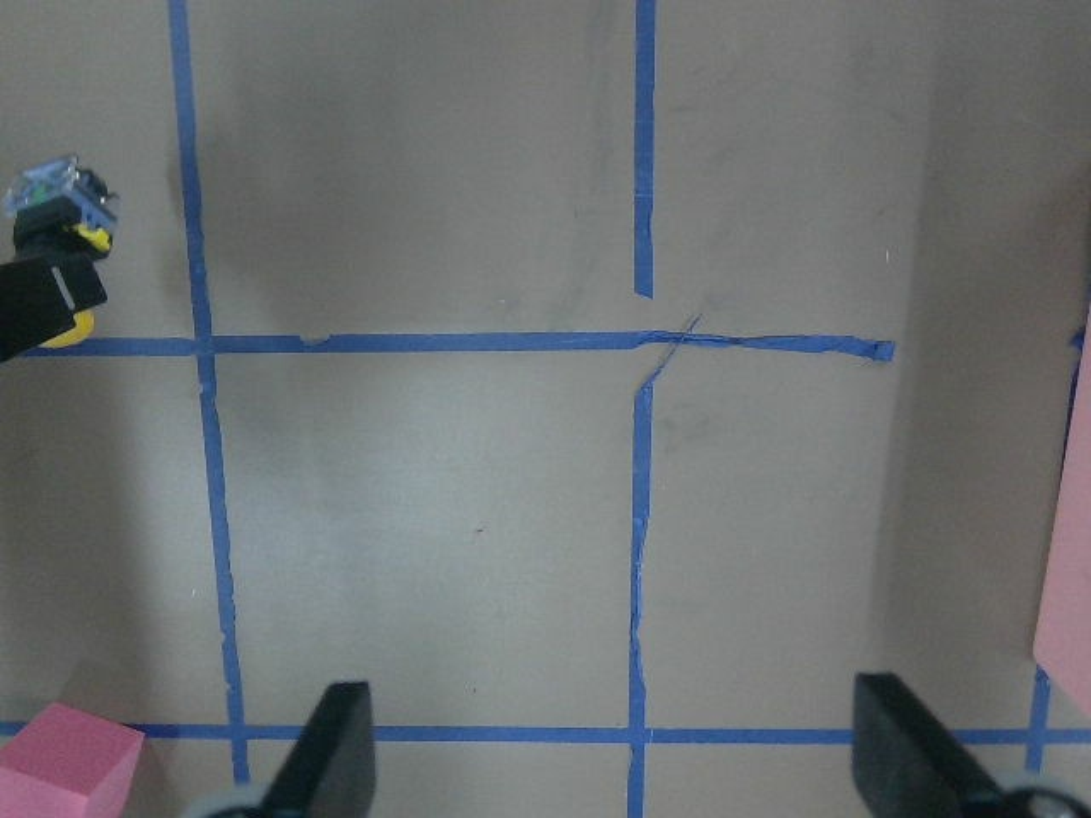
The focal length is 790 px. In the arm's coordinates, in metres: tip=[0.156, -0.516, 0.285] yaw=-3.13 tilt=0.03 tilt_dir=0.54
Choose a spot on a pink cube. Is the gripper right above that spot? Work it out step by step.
Pink cube: at (70, 762)
Going straight down, the gripper lands at: (588, 455)
Error right in the picture ~ -0.290 m
Error up in the picture ~ -0.164 m
Picture right, in the arm's axes = (cos(yaw), sin(yaw)) = (cos(-3.13), sin(-3.13)) = (-1.000, -0.012)
Picture up, in the arm's axes = (-sin(yaw), cos(yaw)) = (0.012, -1.000)
Move = error right * picture right + error up * picture up = -0.290 * (-1.000, -0.012) + (-0.164) * (0.012, -1.000) = (0.288, 0.167) m
Goal = tip + move = (0.156, -0.516) + (0.288, 0.167) = (0.444, -0.349) m
Distance to move = sqrt(0.288**2 + 0.167**2) = 0.333 m
Lined up (within 0.02 m)? 0.333 >= 0.02, so no
